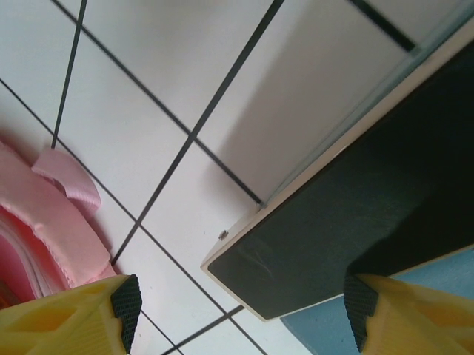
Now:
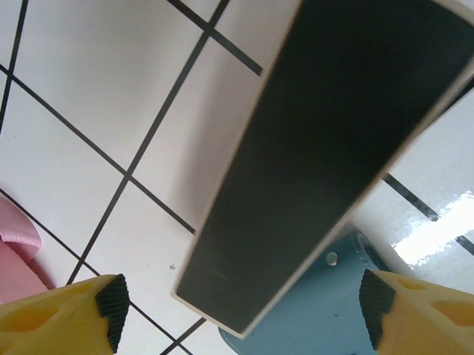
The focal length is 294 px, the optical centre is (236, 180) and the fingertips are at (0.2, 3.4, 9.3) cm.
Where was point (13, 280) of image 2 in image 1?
[75, 233]
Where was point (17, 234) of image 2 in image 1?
[79, 191]
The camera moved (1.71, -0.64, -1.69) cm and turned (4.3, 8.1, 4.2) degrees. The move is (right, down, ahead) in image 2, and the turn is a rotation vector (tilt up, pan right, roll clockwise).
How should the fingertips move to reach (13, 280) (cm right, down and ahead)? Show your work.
Match in image 1: (75, 233)
Lens distortion: small
With the camera's turn undone = (75, 233) rotated by (-4.3, -8.1, -4.2) degrees = (18, 277)
Disparity in x = 18 - 13 = 5 px, too small to triangulate
Estimated depth ≈ 22.7 cm
Right of the camera ≈ -17.5 cm
Down from the camera ≈ 7.8 cm
Offset = (right, down, depth) - fingertips = (-17.5, 7.8, 22.7) - (0.2, 3.4, 9.3) = (-17.7, 4.4, 13.4) cm
Would the fingertips close on that exact spot? no
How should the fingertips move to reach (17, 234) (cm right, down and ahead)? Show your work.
Match in image 1: (79, 191)
Lens distortion: small
With the camera's turn undone = (79, 191) rotated by (-4.3, -8.1, -4.2) degrees = (22, 230)
Disparity in x = 22 - 17 = 5 px, too small to triangulate
Estimated depth ≈ 23.0 cm
Right of the camera ≈ -17.4 cm
Down from the camera ≈ 4.2 cm
Offset = (right, down, depth) - fingertips = (-17.4, 4.2, 23.0) - (0.2, 3.4, 9.3) = (-17.6, 0.8, 13.7) cm
Would the fingertips close on that exact spot? no
